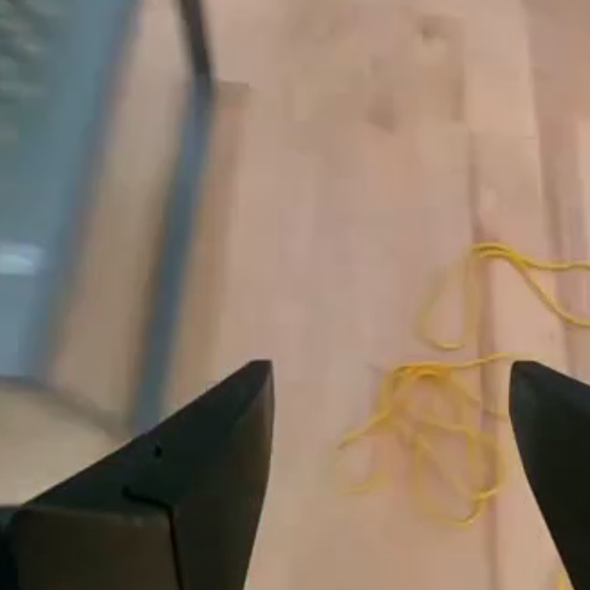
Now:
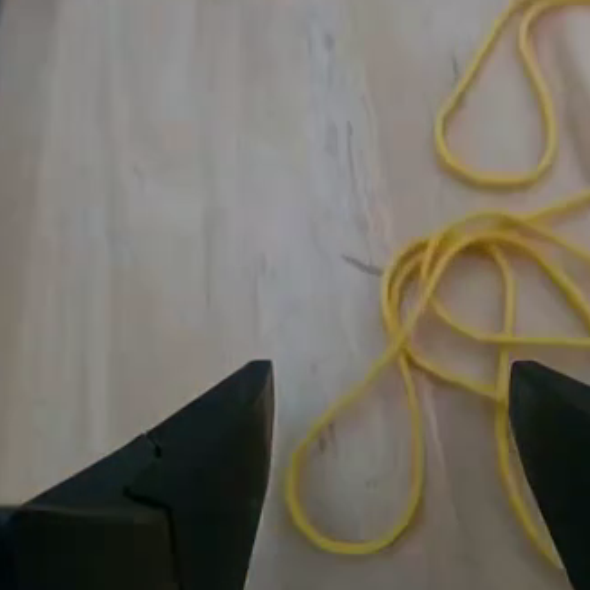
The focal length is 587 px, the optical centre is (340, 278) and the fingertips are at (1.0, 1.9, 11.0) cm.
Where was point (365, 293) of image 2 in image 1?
[374, 383]
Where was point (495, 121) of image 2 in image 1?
[447, 314]
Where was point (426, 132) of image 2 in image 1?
[417, 311]
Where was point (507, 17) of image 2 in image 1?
[467, 256]
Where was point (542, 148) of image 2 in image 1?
[464, 333]
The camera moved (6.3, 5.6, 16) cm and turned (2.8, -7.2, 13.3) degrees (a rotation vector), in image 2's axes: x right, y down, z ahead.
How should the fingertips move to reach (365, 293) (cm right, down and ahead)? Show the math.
Match in image 1: (374, 383)
Lens distortion: small
Corrected for the turn = (374, 383) rotated by (-2.8, 7.2, -13.3) degrees = (476, 395)
Disparity in x = 476 - 365 = 111 px
Pixels from centre = 476 - 340 = 136 px
Depth = (focal length · move right - pixels from centre · move ahead) / disparity = (587 · 6.3 - 136 · 16) / 111 = (3698.1 - 2176) / 111 = 1522.1 / 111 = 13.7 cm
Right of the camera = (x - centre x) · depth / focal length = (365 - 340) · 13.7 / 587 = 0.6 cm
Down from the camera = (y - centre y) · depth / focal length = (293 - 278) · 13.7 / 587 = 0.4 cm
Offset = (right, down, depth) - fingertips = (0.6, 0.4, 13.7) - (1.0, 1.9, 11.0) = (-0.4, -1.5, 2.7) cm
Would closing now pinch that exact spot? no
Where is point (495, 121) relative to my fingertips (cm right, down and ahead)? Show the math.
Match in image 1: (447, 314)
Lens distortion: small
Corrected for the turn = (447, 314) rotated by (-2.8, 7.2, -13.3) degrees = (534, 309)
Disparity in y = 309 - 121 = 188 px
Pixels from centre = 309 - 278 = 31 px
Depth = (focal length · move down - pixels from centre · move ahead) / disparity = (587 · 5.6 - 31 · 16) / 188 = (3287.2 - 496) / 188 = 2791.2 / 188 = 14.8 cm
Right of the camera = (x - centre x) · depth / focal length = (495 - 340) · 14.8 / 587 = 3.9 cm
Down from the camera = (y - centre y) · depth / focal length = (121 - 278) · 14.8 / 587 = -4.0 cm
Offset = (right, down, depth) - fingertips = (3.9, -4.0, 14.8) - (1.0, 1.9, 11.0) = (2.9, -5.9, 3.8) cm
Would closing now pinch that exact spot? no
